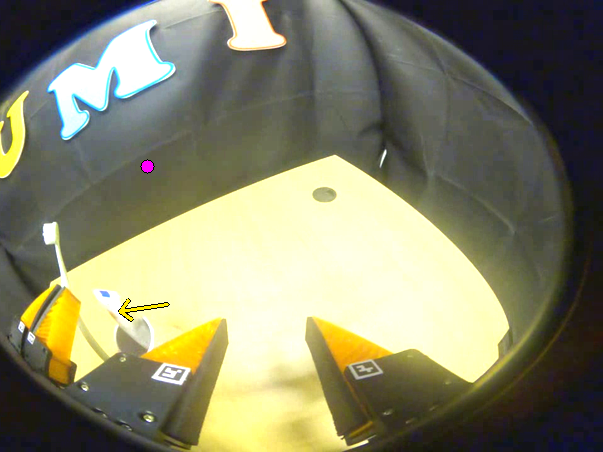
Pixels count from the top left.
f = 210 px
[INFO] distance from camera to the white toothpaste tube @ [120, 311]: 14.3 cm
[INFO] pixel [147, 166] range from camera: 37.9 cm
